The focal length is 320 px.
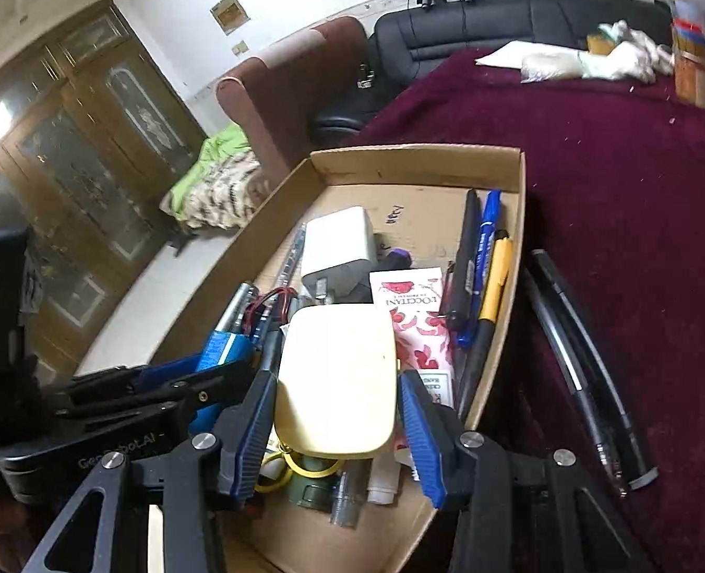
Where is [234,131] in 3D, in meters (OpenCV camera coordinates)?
(-0.802, -1.071, 1.917)

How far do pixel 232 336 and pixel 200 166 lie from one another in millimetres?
2272

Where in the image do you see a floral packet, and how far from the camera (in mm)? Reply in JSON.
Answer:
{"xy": [414, 313], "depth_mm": 154}

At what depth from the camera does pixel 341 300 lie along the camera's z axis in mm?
205

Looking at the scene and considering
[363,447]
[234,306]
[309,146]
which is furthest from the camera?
[309,146]

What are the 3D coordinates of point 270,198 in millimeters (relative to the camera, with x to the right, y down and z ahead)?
(-73, -80, 276)

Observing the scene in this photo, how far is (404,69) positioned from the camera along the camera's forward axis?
130.2 centimetres

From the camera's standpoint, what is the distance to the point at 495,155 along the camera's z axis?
20.9 centimetres

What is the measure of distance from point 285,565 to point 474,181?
287mm

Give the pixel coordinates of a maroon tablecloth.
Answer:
(625, 178)

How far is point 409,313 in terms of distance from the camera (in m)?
0.155

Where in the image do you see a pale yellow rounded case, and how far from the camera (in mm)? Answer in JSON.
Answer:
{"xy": [335, 377], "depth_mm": 108}

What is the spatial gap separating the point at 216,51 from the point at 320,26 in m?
1.276

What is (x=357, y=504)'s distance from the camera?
12.2 cm

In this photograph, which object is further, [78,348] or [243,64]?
[78,348]

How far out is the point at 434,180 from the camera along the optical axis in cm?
25.6

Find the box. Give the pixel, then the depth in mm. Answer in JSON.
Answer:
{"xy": [416, 156], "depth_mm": 248}

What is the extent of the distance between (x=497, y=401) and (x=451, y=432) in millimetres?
71

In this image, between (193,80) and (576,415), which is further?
(193,80)

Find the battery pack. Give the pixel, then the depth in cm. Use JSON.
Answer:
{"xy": [227, 347], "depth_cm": 17.6}

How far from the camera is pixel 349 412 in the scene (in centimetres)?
10.1

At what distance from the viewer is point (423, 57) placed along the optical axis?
1.226 m
